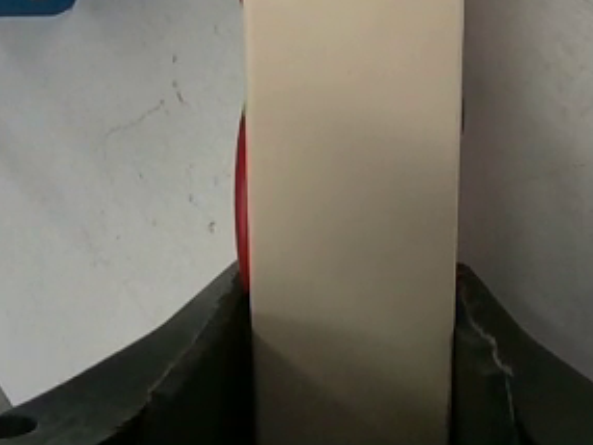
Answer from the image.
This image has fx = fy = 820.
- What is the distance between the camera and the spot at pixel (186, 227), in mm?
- 211 mm from the camera.
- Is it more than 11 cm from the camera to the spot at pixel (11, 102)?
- yep
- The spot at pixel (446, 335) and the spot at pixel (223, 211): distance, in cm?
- Straight line: 9.8 cm.
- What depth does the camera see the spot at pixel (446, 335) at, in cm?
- Roughly 11.1 cm from the viewpoint.
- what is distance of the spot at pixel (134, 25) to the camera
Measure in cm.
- Somewhere near 21.0 cm.
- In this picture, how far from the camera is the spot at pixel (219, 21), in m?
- Somewhere near 0.186 m.
